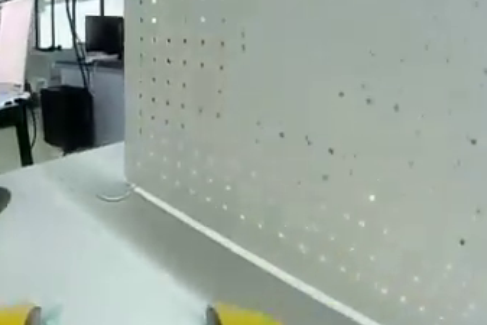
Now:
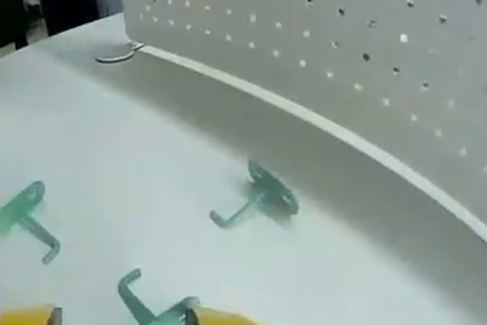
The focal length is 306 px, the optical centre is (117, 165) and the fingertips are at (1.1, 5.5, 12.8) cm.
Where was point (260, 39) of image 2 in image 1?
[233, 206]
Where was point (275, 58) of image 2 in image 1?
[242, 221]
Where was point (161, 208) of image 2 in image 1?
out of view
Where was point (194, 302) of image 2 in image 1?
out of view
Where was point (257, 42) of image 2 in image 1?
[230, 207]
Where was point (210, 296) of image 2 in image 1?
out of view
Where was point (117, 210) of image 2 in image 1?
out of view
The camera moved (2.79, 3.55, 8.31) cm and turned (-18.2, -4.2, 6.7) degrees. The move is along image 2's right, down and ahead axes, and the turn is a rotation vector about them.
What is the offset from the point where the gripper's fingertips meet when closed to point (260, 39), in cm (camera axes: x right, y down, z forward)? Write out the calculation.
Same point in image 1: (233, 206)
Lens distortion: too large to triangulate
Depth ≈ 22.9 cm
Right of the camera ≈ 12.4 cm
Down from the camera ≈ -10.9 cm
Offset = (right, down, depth) - fingertips = (12.4, -10.9, 22.9) - (1.1, 5.5, 12.8) = (11.3, -16.4, 10.1) cm
Between the fingers? no
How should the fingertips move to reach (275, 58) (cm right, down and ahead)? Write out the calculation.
Same point in image 1: (242, 221)
Lens distortion: too large to triangulate
Depth ≈ 22.7 cm
Right of the camera ≈ 13.5 cm
Down from the camera ≈ -9.2 cm
Offset = (right, down, depth) - fingertips = (13.5, -9.2, 22.7) - (1.1, 5.5, 12.8) = (12.4, -14.7, 9.9) cm
Between the fingers? no
